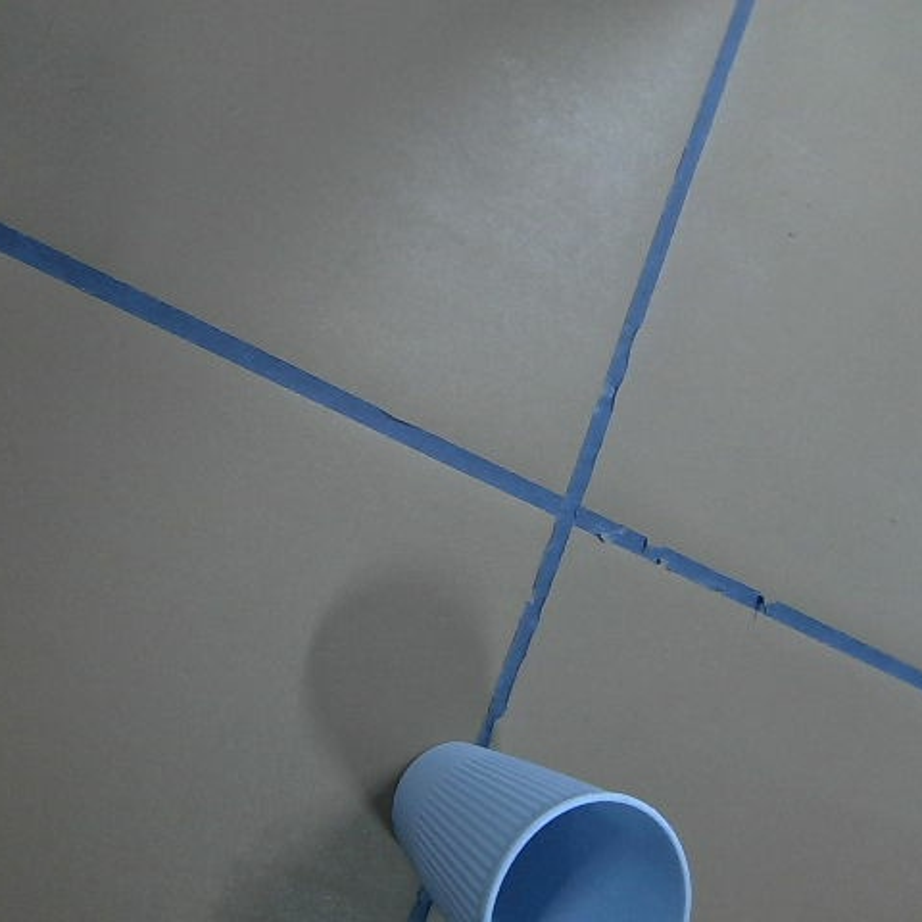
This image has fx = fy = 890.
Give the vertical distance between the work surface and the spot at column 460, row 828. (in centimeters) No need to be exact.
~7cm
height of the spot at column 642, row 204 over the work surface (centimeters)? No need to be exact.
~0cm
